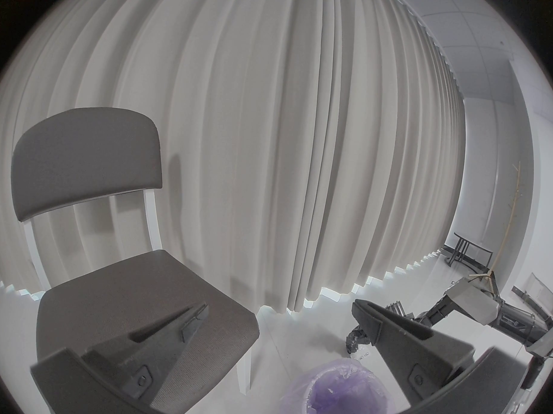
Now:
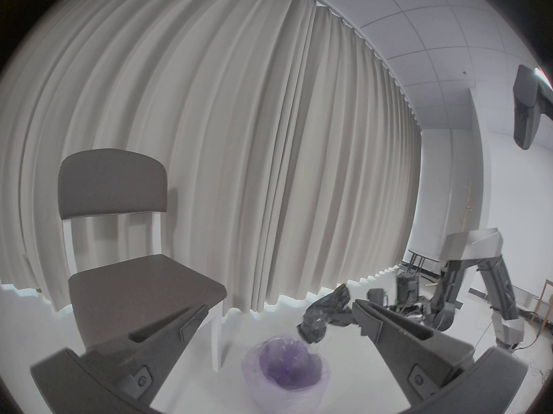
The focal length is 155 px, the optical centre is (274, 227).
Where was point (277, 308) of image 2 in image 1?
[318, 304]
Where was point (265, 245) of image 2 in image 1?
[309, 228]
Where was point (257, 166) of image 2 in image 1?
[295, 115]
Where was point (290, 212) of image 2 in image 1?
[341, 181]
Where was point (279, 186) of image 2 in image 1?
[328, 143]
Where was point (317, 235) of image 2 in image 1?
[372, 213]
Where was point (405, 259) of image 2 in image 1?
[447, 243]
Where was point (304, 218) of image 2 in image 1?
[356, 191]
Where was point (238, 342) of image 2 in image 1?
[271, 352]
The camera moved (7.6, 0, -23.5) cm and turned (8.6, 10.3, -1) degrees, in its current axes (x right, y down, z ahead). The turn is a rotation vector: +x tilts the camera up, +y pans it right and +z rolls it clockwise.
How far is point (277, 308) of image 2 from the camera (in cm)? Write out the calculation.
Match in image 1: (318, 304)
Lens distortion: too large to triangulate
Depth by eye ≈ 101.6 cm
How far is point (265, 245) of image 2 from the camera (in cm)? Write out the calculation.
Match in image 1: (309, 228)
Lens distortion: small
Corrected for the turn = (309, 228) rotated by (-8.6, -10.3, 1) degrees = (281, 252)
Shift in x = 281 - 265 = 16 px
Pixels from centre = 281 - 274 = 7 px
Depth = (focal length × move right - pixels from centre × move ahead) / shift = (155 × 7.6 - 7 × (-23.5)) / 16 = (1178 - (-164.5)) / 16 = 1342.5 / 16 = 83.9 cm
